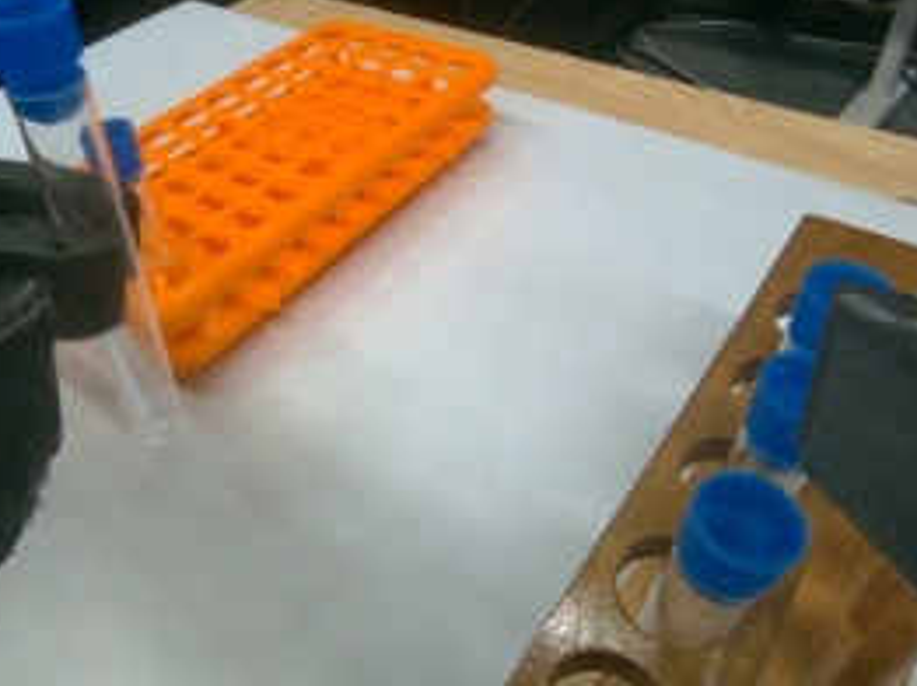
Which way does the orange rack near (x=302, y=148) travel if it's shoved outward, away from the photo's middle, right or left?
1. left
2. right
Answer: 1. left
Does the right half of the photo contain less or more of the wooden tube rack near (x=841, y=624) than the left half?
1. more
2. less
Answer: 1. more
